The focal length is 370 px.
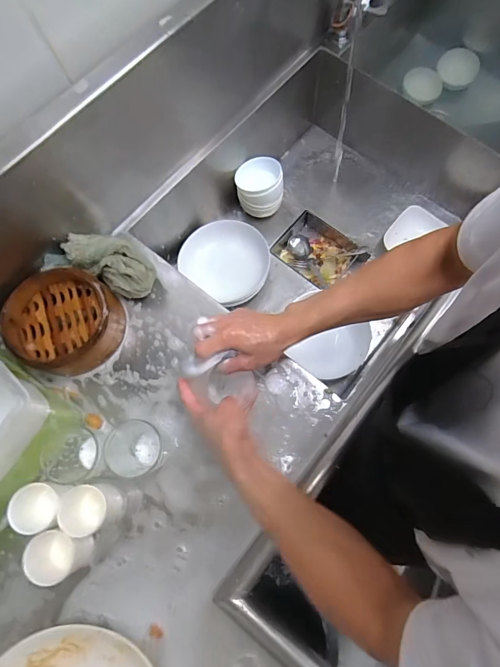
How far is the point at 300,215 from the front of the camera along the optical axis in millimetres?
945

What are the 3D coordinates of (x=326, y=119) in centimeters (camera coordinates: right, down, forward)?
(20.3, -54.9, 96.0)

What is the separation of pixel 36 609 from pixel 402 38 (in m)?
1.50

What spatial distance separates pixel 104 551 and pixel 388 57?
4.469ft

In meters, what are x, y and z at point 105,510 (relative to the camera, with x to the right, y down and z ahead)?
(-0.204, 0.257, 0.545)

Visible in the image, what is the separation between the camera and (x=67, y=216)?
2.120 ft

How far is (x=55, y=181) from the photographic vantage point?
0.60 meters

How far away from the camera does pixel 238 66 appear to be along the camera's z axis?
0.71 metres

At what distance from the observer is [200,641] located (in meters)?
0.50

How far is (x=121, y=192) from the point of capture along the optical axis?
2.301 ft

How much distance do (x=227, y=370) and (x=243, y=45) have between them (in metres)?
0.60

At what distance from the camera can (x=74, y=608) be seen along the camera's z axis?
0.52m

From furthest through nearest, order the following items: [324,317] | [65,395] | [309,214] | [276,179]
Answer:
[309,214], [276,179], [65,395], [324,317]

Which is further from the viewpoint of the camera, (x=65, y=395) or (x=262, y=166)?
(x=262, y=166)

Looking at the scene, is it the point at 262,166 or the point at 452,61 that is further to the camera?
the point at 452,61

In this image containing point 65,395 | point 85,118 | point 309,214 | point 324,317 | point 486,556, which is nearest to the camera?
point 486,556

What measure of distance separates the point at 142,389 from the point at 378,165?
2.638 ft

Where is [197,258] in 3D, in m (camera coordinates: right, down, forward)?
(-0.109, -0.162, 0.829)

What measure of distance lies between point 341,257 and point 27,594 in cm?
87.8

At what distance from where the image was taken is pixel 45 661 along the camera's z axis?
509 mm

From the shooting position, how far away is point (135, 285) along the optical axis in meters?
0.62

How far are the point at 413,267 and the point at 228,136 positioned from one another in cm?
55.1

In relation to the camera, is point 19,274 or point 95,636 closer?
point 95,636
